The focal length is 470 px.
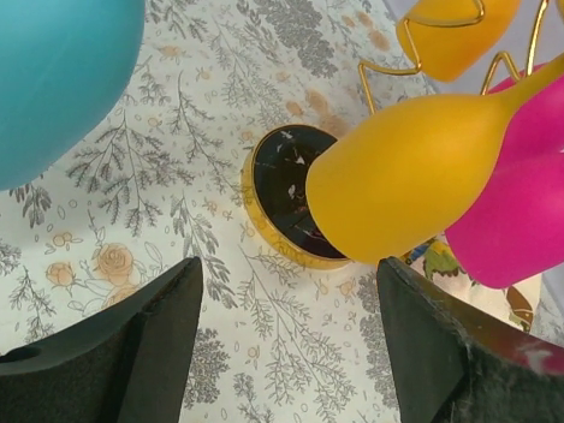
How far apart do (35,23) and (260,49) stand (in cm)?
42.8

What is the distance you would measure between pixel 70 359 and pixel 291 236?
358 millimetres

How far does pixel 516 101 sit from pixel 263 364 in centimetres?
27.3

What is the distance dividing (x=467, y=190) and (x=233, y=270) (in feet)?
0.745

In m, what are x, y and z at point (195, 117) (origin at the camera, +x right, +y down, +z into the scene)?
(-0.084, -0.092, 0.458)

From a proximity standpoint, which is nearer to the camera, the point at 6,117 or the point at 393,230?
the point at 6,117

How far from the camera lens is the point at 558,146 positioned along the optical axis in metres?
0.381

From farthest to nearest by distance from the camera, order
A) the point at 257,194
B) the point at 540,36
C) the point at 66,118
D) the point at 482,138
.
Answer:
the point at 540,36 → the point at 257,194 → the point at 482,138 → the point at 66,118

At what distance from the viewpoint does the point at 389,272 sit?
5.31 inches

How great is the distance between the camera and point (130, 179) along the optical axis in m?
0.396

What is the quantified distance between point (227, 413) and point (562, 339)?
46.2 centimetres

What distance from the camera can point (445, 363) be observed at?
0.278ft

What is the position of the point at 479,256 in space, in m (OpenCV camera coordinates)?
(0.137, 0.031, 0.324)

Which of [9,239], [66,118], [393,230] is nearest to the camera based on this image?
[66,118]

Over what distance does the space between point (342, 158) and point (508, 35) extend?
0.504m

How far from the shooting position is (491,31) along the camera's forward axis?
0.393 meters

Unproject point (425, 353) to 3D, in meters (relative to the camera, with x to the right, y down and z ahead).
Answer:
(0.030, 0.030, 0.098)

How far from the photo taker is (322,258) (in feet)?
1.416

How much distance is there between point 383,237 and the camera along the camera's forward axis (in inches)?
10.21

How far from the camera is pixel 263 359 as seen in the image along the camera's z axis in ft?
1.261

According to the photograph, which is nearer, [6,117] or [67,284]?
[6,117]

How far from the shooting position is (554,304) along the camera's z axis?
0.614m

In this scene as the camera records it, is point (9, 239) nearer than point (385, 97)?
Yes
